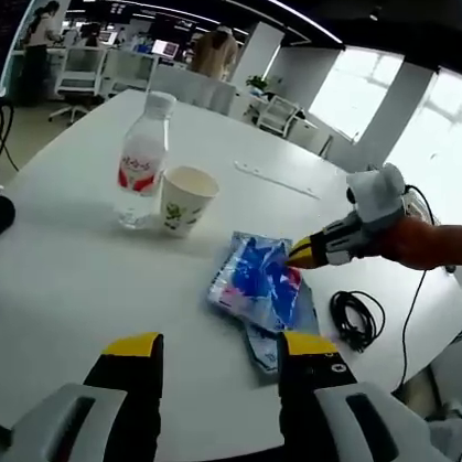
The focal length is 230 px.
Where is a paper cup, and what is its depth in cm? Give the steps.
Location: (200, 184)
Edges: (187, 234), (191, 168)
Size in pixels = √((191 - 187)² + (234 - 168)²) = 66 px
Actual size ≈ 9.1 cm
Depth = focal length · actual size / size in pixels = 230 · 9.1 / 66 = 31.7 cm
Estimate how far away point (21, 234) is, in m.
0.212
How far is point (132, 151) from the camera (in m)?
0.226
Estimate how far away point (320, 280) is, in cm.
37.7
